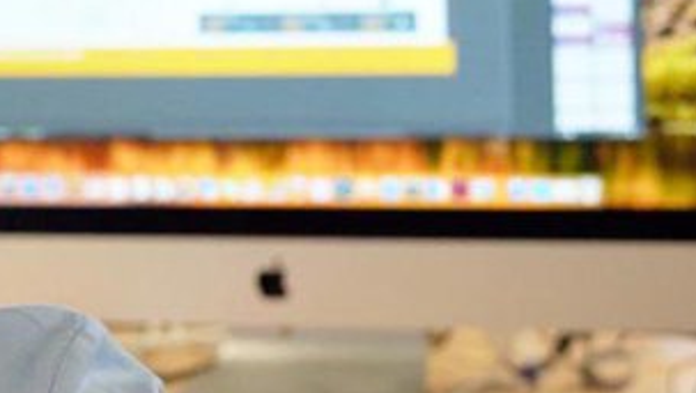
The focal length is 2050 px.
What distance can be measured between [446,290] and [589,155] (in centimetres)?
14

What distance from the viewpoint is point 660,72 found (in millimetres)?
1420

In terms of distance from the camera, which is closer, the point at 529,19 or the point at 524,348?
the point at 529,19

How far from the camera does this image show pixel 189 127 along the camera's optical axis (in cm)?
148

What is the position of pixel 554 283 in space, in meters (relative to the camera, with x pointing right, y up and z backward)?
(0.14, -0.06, -1.46)

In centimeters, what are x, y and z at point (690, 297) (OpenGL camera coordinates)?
(24, -7, -145)

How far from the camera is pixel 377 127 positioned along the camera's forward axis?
4.80ft

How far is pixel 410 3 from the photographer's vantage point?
143 centimetres

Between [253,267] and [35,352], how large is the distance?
0.73m

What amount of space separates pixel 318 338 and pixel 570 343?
209 mm

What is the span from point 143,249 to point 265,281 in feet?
0.31

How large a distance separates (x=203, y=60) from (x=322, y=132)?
100 millimetres

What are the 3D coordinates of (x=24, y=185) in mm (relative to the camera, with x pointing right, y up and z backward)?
(-242, 8, -1521)

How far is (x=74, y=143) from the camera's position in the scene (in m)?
1.50

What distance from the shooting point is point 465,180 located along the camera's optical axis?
1464 mm

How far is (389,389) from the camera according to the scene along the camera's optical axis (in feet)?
5.23

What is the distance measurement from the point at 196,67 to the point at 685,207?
1.17 ft

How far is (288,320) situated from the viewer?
59.5 inches

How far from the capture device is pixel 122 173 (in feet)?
4.94
